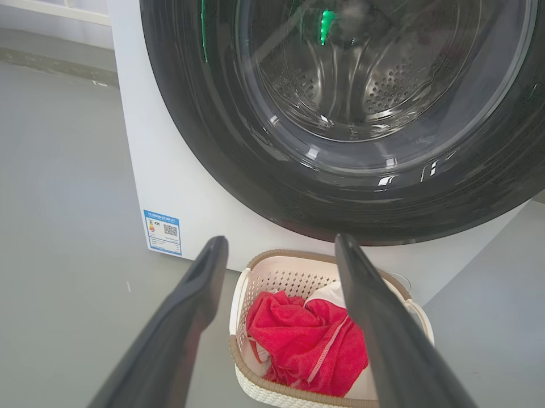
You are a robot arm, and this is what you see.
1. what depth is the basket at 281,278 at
52.0 cm.
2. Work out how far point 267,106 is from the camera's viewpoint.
38.4 cm.
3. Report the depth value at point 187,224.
52.8 cm.
